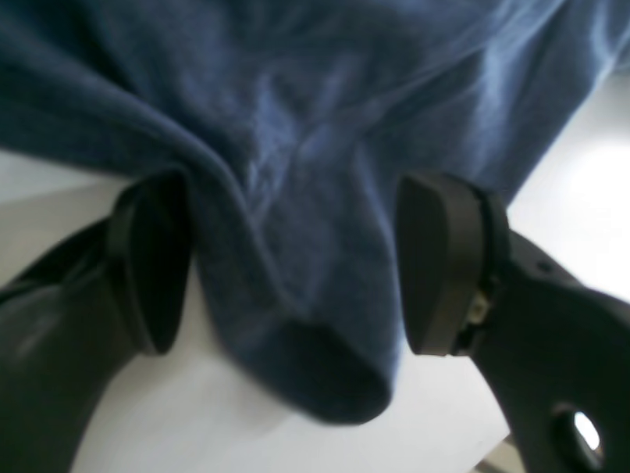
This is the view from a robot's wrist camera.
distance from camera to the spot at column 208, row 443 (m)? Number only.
0.119
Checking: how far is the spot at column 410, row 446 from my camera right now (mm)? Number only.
165
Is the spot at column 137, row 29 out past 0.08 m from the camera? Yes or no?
Yes
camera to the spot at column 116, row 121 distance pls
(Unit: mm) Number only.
86
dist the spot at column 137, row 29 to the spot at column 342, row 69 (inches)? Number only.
2.3
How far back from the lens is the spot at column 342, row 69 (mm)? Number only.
126
